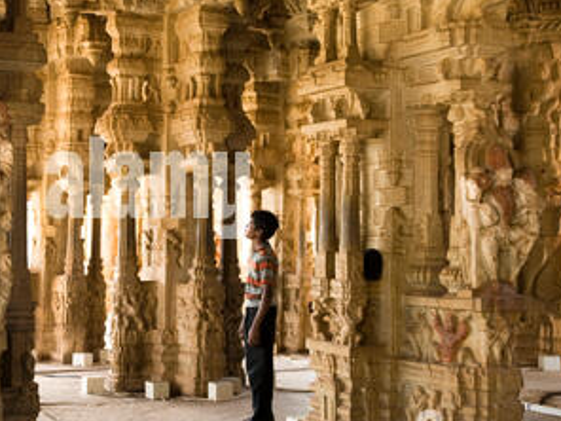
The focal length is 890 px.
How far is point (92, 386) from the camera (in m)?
10.86
